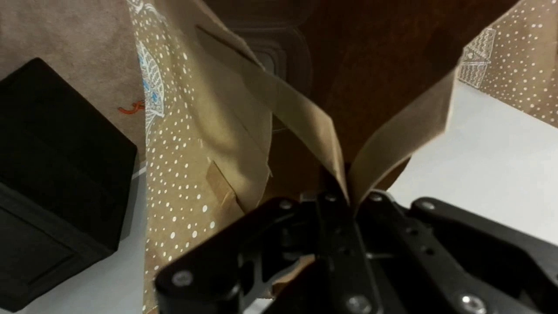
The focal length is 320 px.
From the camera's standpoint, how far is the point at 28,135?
1.11 metres

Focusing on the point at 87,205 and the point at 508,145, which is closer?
the point at 508,145

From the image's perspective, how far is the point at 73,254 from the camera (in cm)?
114.5

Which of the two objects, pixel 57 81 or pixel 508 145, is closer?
pixel 508 145

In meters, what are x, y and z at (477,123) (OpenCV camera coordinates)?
(0.575, -0.099, 0.935)

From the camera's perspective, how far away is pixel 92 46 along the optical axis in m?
1.43

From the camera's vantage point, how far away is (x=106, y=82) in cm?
152.3

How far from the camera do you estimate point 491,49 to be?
21.28 inches

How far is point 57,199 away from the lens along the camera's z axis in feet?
3.56

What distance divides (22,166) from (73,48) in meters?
0.65

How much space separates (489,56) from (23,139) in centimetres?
135.3

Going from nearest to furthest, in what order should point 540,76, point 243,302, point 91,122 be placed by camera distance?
point 243,302 < point 540,76 < point 91,122

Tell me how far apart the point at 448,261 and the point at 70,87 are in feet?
5.81

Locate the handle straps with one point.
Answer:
(303, 108)

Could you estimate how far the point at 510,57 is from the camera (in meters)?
0.52

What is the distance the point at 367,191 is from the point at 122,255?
140.9 cm

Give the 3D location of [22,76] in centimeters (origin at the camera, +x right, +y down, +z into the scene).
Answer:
(-100.8, -31.6, 125.0)

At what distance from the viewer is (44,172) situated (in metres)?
1.09
